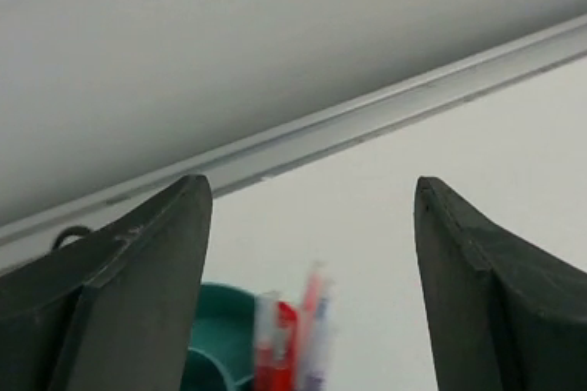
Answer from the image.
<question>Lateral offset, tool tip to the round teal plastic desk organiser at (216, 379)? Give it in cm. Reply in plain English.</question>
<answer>The left-right offset of the round teal plastic desk organiser with respect to the end effector is 5.6 centimeters to the left.</answer>
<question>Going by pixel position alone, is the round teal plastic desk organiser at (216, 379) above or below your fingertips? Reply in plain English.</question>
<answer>In the picture, the round teal plastic desk organiser at (216, 379) is below the fingertips.</answer>
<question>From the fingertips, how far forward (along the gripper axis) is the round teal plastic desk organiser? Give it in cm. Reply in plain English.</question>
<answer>The forward distance from the fingertips along the approach axis to the round teal plastic desk organiser is 1.4 centimeters.</answer>
